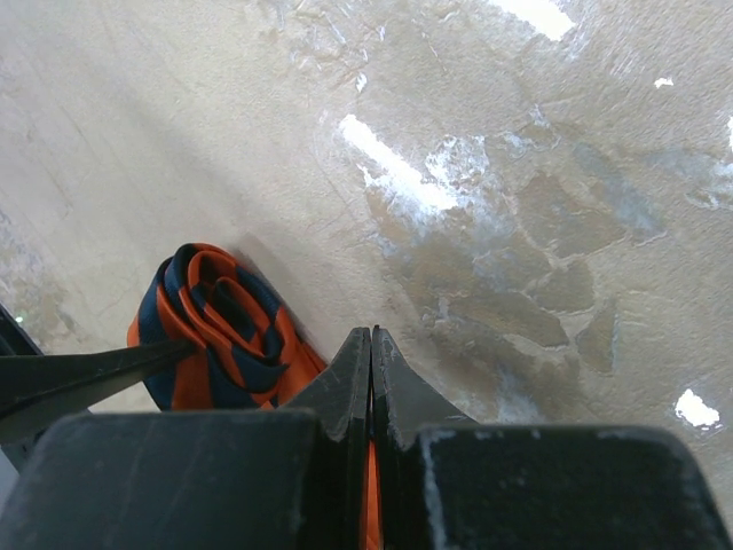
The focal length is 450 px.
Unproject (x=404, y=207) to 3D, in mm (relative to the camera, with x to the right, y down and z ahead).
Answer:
(10, -25, 155)

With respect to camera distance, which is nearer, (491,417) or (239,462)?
(239,462)

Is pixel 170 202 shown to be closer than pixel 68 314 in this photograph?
Yes

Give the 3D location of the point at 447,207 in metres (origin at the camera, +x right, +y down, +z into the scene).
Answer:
(0.023, -0.024, 0.147)

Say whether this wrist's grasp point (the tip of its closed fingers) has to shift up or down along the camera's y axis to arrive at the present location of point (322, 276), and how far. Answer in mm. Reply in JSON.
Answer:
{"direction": "up", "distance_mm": 20}

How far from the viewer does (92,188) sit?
0.242 metres

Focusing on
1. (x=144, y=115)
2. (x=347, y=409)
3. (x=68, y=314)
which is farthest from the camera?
(x=68, y=314)

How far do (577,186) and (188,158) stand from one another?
161 mm

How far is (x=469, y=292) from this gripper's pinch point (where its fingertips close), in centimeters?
3.6

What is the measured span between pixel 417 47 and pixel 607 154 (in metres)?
0.065

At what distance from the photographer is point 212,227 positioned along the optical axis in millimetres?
204

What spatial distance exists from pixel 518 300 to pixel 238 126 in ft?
0.418

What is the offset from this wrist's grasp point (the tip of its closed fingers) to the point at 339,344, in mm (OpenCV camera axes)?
(-13, 8, 36)

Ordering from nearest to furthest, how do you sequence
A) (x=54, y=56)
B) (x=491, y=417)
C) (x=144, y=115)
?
(x=491, y=417) < (x=144, y=115) < (x=54, y=56)

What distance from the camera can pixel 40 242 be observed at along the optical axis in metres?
0.285

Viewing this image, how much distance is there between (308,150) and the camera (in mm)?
168

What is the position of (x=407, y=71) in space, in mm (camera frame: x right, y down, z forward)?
(10, -66, 142)

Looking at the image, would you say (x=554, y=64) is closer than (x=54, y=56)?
Yes

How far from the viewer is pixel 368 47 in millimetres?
146

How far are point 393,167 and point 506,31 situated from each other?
0.052 metres

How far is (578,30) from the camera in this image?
0.383ft

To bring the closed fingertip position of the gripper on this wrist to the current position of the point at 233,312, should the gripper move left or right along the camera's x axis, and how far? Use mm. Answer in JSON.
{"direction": "left", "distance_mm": 56}

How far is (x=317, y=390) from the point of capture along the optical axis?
0.093 meters

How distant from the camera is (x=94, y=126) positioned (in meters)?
0.227

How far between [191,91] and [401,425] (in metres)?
0.174

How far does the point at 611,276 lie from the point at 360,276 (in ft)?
0.279

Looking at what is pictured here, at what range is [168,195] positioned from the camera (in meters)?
0.213
